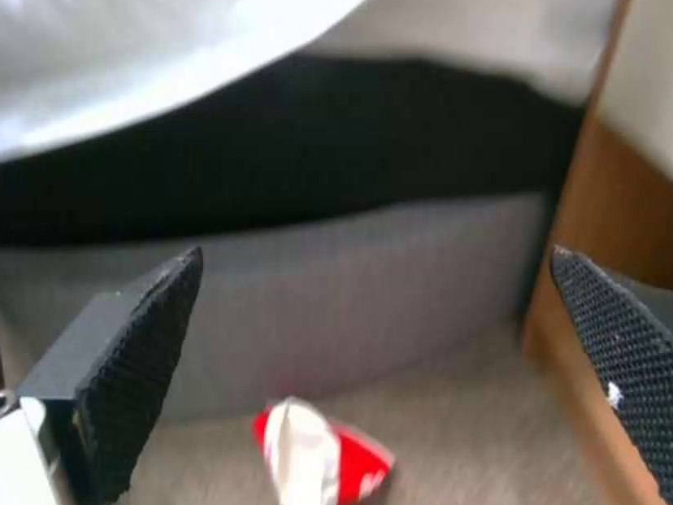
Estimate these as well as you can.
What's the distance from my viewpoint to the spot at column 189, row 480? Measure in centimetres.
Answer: ~46.0 centimetres.
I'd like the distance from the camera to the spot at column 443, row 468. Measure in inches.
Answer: ~18.0 inches.
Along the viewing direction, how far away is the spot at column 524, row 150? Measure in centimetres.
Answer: ~44.3 centimetres.
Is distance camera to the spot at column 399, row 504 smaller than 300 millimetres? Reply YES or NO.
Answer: NO.
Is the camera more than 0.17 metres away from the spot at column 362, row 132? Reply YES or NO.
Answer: YES.
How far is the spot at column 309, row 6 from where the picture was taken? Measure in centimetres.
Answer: ~25.4 centimetres.
